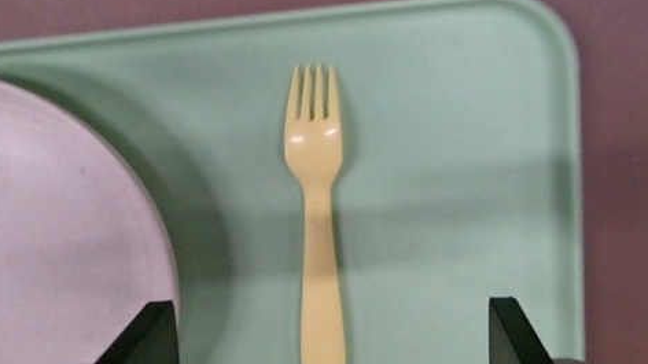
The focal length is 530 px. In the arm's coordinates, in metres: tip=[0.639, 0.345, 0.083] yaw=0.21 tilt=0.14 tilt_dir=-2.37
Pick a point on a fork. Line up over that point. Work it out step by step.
Fork: at (317, 220)
Going straight down, the gripper lands at: (363, 210)
Gap right in the picture ≈ -0.021 m
Gap up in the picture ≈ -0.004 m
Picture right, in the arm's axes = (cos(yaw), sin(yaw)) = (cos(0.21), sin(0.21)) = (0.978, 0.208)
Picture up, in the arm's axes = (-sin(yaw), cos(yaw)) = (-0.208, 0.978)
Move = gap right * picture right + gap up * picture up = -0.021 * (0.978, 0.208) + (-0.004) * (-0.208, 0.978) = (-0.020, -0.008) m
New position = tip + move = (0.639, 0.345) + (-0.020, -0.008) = (0.619, 0.337) m
Length of the move = sqrt((-0.020)^2 + (-0.008)^2) = 0.022 m
Lined up before the move (within 0.02 m)? 0.022 >= 0.02, so no
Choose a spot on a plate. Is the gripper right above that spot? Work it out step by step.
Plate: at (36, 220)
Going straight down, the gripper lands at: (363, 210)
Gap right in the picture ≈ -0.160 m
Gap up in the picture ≈ -0.009 m
Picture right, in the arm's axes = (cos(yaw), sin(yaw)) = (cos(0.21), sin(0.21)) = (0.978, 0.208)
Picture up, in the arm's axes = (-sin(yaw), cos(yaw)) = (-0.208, 0.978)
Move = gap right * picture right + gap up * picture up = -0.160 * (0.978, 0.208) + (-0.009) * (-0.208, 0.978) = (-0.155, -0.042) m
New position = tip + move = (0.639, 0.345) + (-0.155, -0.042) = (0.484, 0.303) m
Length of the move = sqrt((-0.155)^2 + (-0.042)^2) = 0.161 m
Lined up (within 0.02 m)? 0.161 >= 0.02, so no
